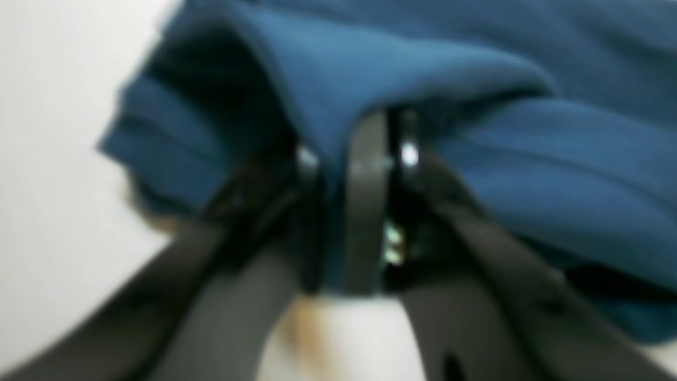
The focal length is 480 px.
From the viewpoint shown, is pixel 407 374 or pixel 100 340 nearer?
pixel 100 340

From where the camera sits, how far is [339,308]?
0.738ft

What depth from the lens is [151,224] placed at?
218 mm

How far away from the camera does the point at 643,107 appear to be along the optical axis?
0.641ft

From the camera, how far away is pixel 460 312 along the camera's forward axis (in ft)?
0.25

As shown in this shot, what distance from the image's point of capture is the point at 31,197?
0.21 metres

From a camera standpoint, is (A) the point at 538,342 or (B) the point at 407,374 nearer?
(A) the point at 538,342

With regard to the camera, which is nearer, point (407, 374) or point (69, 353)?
point (69, 353)

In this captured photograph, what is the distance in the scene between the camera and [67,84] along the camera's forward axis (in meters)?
0.22

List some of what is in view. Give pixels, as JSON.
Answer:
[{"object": "t-shirt", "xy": [565, 122]}]

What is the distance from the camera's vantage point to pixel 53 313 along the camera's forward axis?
21.5 centimetres

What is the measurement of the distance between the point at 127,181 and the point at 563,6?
0.20 metres

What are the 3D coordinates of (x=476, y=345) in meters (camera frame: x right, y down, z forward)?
(0.020, 0.022, 0.071)

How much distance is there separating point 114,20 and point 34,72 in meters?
0.04

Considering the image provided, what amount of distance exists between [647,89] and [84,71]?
0.25 meters

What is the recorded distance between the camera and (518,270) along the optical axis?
0.07 metres

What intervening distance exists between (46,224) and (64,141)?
0.04 m

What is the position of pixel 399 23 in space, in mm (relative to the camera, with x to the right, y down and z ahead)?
(26, -70, 196)
